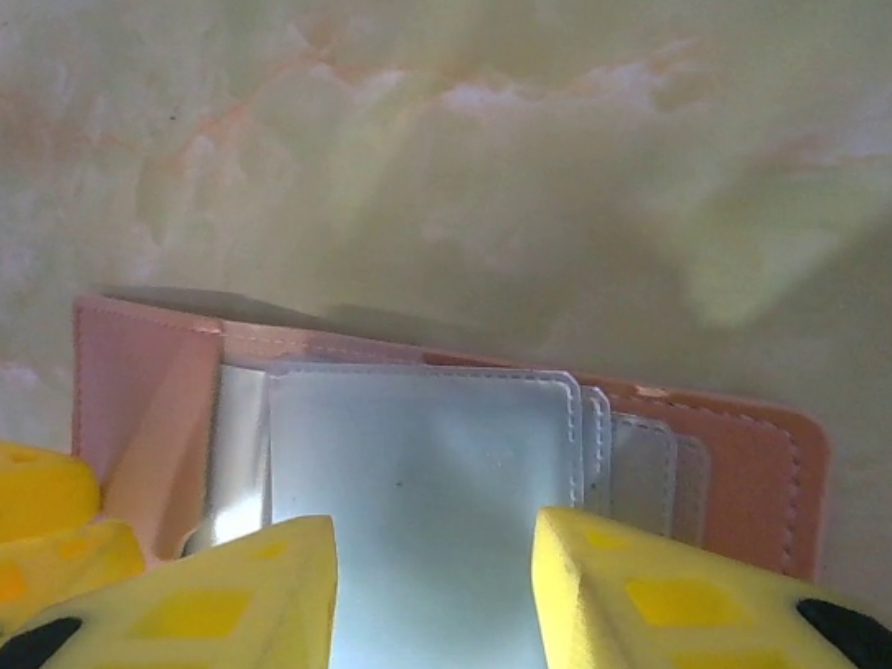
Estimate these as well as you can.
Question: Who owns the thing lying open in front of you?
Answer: I can't tell from the photo.

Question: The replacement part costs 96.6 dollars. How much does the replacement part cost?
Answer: 96.6 dollars

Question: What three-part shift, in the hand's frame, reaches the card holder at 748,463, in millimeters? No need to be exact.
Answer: Go 41mm right, 16mm up and 2mm back.

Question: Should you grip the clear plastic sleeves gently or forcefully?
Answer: Gently

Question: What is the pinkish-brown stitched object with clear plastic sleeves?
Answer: An open card holder or wallet.

